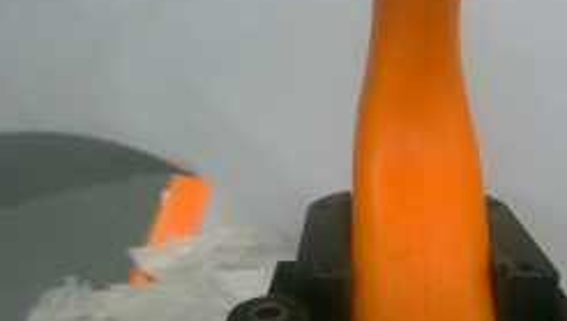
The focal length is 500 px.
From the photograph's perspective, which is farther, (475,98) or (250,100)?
(250,100)

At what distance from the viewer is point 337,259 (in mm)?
80

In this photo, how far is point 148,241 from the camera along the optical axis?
0.23 meters

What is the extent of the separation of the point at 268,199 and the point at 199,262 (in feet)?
0.13

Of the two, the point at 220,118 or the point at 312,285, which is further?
the point at 220,118

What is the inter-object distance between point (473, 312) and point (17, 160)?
258 mm

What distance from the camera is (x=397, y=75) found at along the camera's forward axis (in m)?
0.09

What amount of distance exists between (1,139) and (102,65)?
0.06 meters

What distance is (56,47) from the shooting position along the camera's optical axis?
1.040 ft

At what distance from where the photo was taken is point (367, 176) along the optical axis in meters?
0.09

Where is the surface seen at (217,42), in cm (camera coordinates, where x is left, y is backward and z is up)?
(3.4, -28.7, 6.3)

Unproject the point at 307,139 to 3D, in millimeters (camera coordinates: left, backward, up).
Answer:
(-12, -237, 9)

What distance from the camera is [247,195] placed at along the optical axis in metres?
0.23

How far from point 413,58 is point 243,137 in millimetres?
159

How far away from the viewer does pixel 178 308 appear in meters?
0.20

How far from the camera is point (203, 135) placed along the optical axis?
25.3 cm

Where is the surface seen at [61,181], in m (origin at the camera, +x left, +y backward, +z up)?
(0.105, -0.258, -0.011)

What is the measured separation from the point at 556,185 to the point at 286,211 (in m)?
0.11

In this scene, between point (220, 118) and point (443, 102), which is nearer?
point (443, 102)

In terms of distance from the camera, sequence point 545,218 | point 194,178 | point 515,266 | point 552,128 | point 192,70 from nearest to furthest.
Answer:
point 515,266
point 545,218
point 552,128
point 194,178
point 192,70

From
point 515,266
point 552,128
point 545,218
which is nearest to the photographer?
point 515,266

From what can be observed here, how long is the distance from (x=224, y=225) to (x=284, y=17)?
0.415 ft

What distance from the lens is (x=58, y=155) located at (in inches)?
10.57
